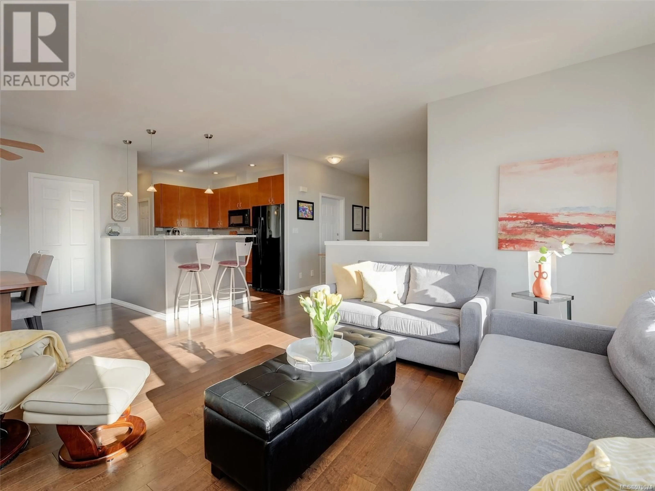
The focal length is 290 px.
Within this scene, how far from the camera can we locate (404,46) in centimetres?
245

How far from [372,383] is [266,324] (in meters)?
2.22

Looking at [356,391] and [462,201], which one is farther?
[462,201]

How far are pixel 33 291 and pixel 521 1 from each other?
4840 mm

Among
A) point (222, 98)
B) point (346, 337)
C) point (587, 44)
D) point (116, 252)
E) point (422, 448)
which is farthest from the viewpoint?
point (116, 252)

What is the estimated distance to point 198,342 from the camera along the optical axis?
10.1ft

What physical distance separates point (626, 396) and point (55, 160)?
651 centimetres

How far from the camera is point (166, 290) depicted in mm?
3984

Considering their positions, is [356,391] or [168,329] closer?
[356,391]

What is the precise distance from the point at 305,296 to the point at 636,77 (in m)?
5.21

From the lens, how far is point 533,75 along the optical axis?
2955mm

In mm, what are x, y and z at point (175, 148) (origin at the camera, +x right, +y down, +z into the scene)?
(-2748, -1751, 5242)

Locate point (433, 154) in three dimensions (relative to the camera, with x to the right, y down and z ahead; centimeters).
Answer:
(131, -112, 358)

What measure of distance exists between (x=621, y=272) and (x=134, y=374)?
12.7 feet

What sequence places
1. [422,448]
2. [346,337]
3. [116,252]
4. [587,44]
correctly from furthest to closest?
[116,252], [587,44], [346,337], [422,448]

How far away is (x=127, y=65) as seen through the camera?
2.65 metres

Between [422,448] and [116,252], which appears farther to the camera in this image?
[116,252]

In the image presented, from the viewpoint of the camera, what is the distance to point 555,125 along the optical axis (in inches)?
113

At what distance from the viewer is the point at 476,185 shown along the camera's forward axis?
10.8ft

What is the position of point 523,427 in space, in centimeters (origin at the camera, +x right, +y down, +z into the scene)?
(69, 65, 103)

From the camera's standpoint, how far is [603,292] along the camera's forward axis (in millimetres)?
2695

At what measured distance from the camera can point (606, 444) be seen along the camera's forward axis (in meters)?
0.49

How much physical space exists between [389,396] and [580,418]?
1.16 metres
